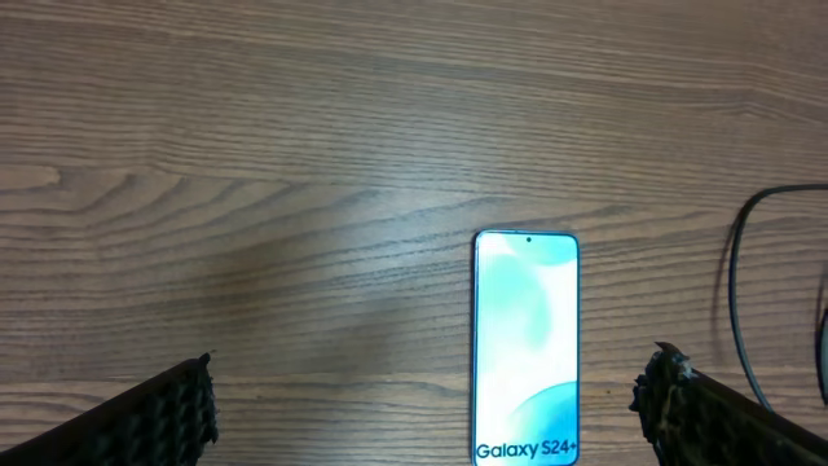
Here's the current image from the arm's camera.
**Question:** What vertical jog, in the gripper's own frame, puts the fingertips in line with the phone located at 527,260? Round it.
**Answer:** 7cm down

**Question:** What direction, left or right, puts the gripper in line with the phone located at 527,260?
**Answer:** right

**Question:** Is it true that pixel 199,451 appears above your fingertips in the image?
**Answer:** no

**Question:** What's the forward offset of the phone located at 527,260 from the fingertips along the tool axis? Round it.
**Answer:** approx. 18cm

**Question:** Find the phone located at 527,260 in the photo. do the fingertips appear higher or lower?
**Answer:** lower

